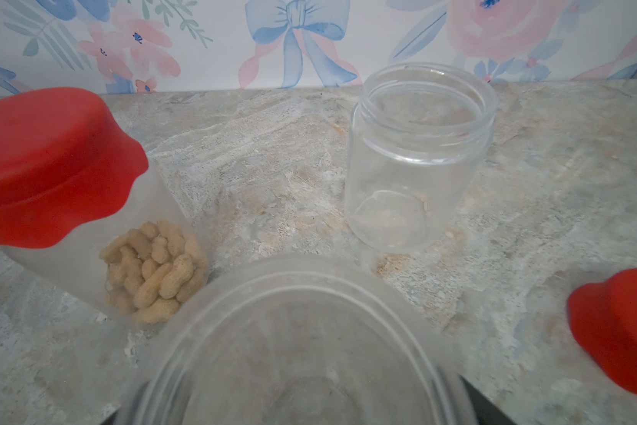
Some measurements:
**Question:** Is the jar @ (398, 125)'s center x pixel coordinate less than the red lid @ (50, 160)'s?
**Answer:** no

**Question:** If I tell the robot to shift its gripper rightward in the camera frame, will that help it reach the red lid?
**Answer:** no

**Question:** Suppose someone nudged the jar farther from the gripper. In the camera's view, would it shift right or left?
**Answer:** right

